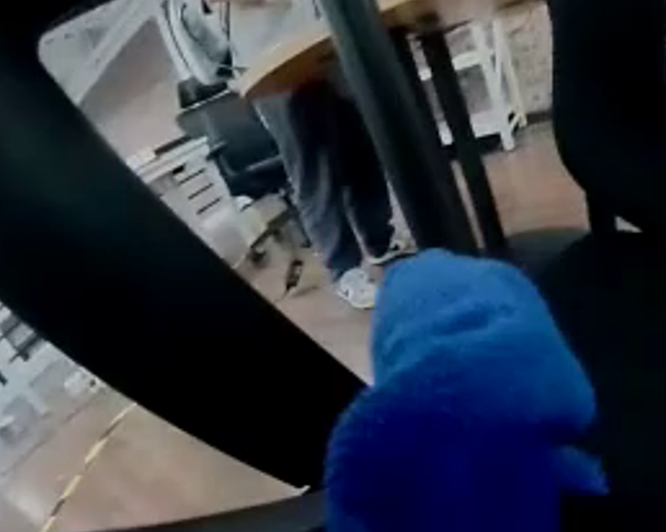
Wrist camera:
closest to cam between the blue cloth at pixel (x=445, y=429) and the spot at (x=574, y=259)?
the blue cloth at pixel (x=445, y=429)
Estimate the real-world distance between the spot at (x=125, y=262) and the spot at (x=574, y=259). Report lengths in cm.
18.7 cm
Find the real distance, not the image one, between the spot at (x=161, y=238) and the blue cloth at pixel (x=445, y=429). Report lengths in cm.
10.1 cm
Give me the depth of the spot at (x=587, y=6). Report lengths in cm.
11.7 cm
